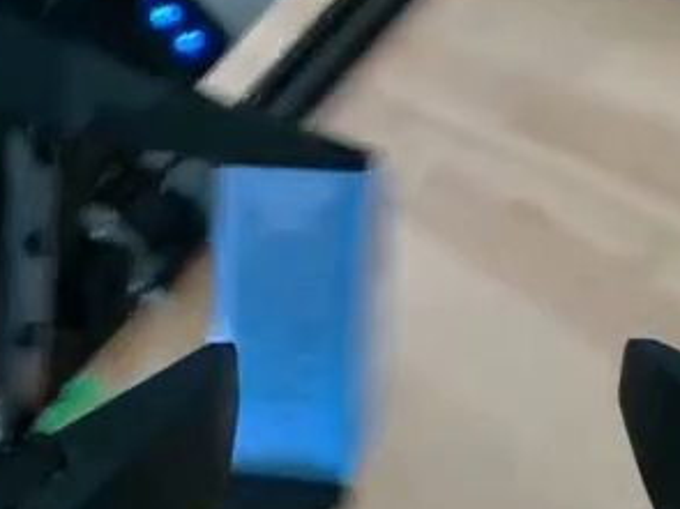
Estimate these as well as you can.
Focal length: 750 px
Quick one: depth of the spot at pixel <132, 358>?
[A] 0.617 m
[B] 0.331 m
A
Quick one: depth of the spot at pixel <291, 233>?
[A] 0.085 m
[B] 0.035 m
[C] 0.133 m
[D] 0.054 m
C
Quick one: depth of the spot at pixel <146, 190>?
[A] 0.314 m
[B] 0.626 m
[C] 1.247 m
B
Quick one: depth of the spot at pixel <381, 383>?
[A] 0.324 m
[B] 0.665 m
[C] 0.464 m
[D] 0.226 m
C
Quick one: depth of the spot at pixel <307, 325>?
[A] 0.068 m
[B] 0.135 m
B
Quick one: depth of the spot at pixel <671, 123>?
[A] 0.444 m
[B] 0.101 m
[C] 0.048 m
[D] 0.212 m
A
